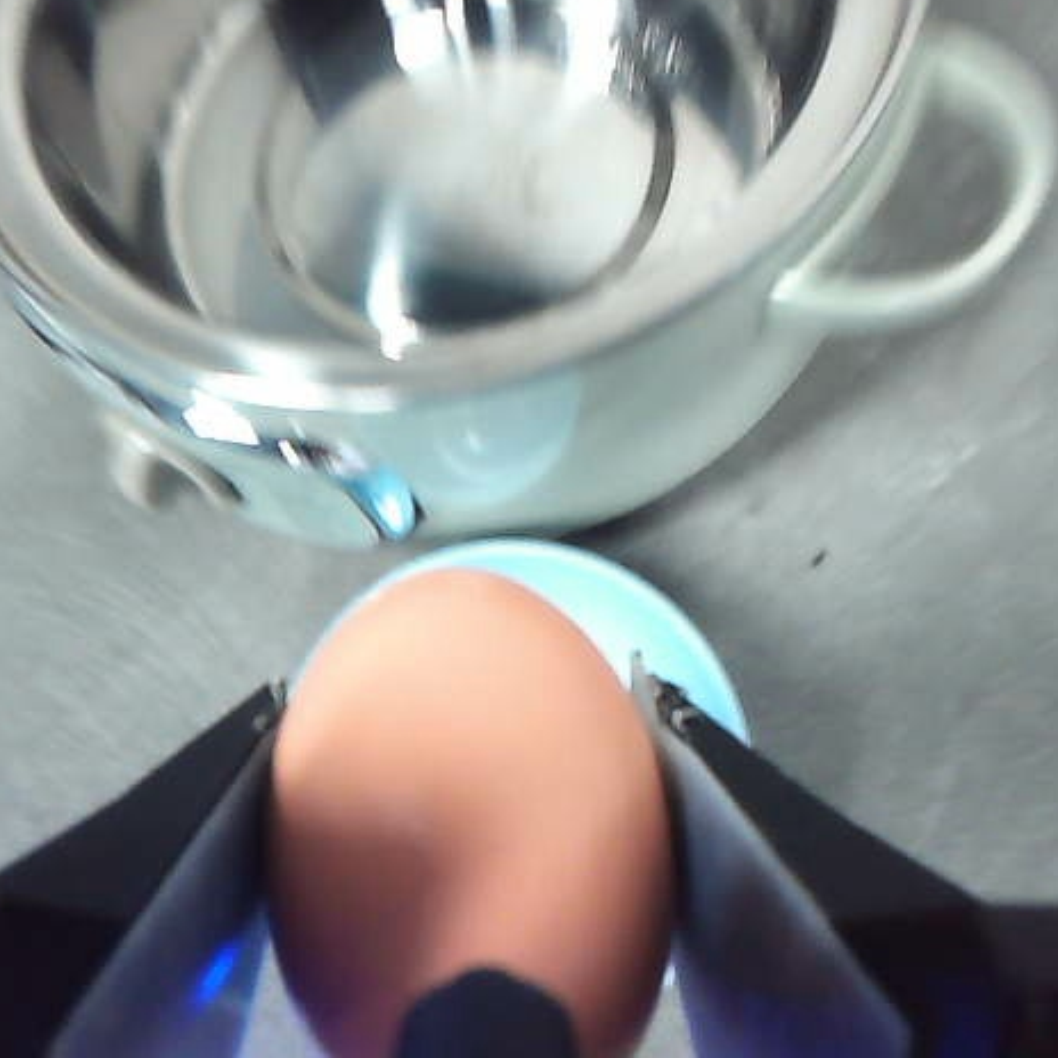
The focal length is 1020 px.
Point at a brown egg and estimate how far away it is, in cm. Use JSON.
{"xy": [468, 817], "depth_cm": 9.6}
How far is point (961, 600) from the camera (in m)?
0.308
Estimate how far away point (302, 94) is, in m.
0.338
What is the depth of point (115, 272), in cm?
23.6
